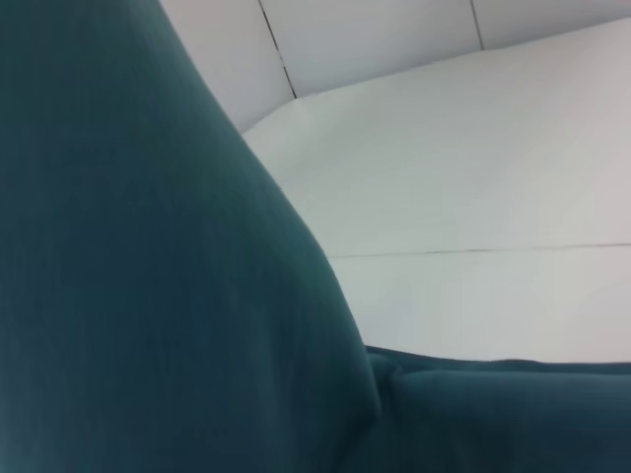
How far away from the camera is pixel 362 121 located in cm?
81.6

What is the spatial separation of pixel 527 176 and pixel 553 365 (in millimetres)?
232

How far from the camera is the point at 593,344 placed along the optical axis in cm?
28.5

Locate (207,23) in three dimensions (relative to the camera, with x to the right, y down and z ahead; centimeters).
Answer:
(-18.8, -35.8, 99.7)

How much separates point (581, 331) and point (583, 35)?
0.618 metres

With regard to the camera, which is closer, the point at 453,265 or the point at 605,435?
the point at 605,435

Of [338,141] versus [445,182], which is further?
[338,141]

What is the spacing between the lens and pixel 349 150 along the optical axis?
2.368 feet

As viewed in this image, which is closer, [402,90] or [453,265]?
[453,265]

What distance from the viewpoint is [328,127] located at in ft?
2.819

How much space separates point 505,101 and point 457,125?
0.208 feet

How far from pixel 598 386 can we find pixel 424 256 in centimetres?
18.8

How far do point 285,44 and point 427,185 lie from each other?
654 mm

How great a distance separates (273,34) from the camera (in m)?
1.094

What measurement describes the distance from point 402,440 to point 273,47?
37.71 inches

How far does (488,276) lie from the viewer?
36.9cm

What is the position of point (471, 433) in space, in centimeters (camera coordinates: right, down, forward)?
(6.2, 8.0, 24.8)

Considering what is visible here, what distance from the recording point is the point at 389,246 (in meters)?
0.454

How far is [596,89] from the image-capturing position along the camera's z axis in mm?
590

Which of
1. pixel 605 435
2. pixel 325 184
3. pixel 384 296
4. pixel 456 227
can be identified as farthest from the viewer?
pixel 325 184

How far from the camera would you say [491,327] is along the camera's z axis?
324mm

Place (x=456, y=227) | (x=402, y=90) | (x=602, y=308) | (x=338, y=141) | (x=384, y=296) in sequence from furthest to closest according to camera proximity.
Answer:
(x=402, y=90) → (x=338, y=141) → (x=456, y=227) → (x=384, y=296) → (x=602, y=308)

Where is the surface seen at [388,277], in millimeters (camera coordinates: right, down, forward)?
(47, 26, 413)
